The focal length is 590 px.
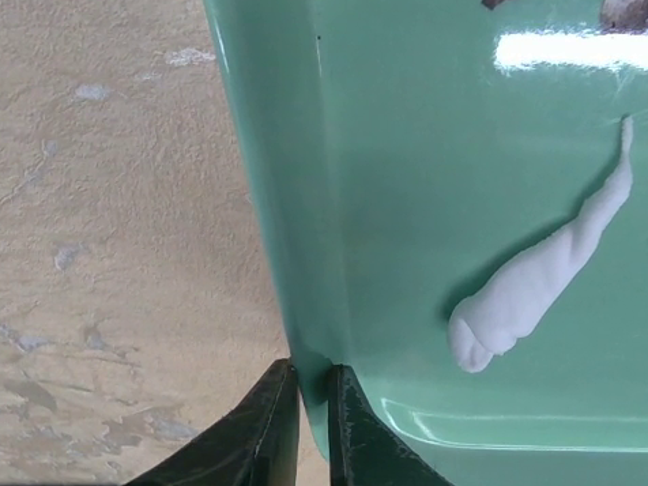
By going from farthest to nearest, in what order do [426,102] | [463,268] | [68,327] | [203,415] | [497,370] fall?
1. [203,415]
2. [68,327]
3. [497,370]
4. [463,268]
5. [426,102]

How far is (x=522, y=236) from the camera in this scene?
125 millimetres

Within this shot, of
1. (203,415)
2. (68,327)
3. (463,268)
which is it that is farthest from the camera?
(203,415)

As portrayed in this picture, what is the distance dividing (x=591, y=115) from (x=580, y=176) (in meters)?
0.01

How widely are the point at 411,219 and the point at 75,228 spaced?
8.1 centimetres

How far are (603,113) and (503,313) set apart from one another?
0.172ft

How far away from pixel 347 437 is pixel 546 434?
10.6 centimetres

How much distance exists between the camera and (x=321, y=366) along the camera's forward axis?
0.15 meters

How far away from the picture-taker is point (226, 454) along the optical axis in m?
0.09

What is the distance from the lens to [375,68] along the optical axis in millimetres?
106

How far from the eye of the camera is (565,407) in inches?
6.39

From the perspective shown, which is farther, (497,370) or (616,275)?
(497,370)

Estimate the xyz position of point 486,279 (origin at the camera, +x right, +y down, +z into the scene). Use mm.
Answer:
(38, 9, 134)

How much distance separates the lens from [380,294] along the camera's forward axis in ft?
0.46

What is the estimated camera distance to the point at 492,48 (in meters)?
0.10

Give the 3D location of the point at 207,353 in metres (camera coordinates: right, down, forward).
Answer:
(-0.035, 0.033, 0.175)

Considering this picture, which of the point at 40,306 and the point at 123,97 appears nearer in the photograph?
the point at 123,97

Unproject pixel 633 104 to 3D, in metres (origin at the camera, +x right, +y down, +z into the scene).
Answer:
(0.055, -0.025, 0.103)

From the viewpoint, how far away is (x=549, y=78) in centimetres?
10.2

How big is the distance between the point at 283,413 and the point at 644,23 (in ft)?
0.29

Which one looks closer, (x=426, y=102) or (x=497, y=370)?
(x=426, y=102)

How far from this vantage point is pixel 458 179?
11.8 centimetres
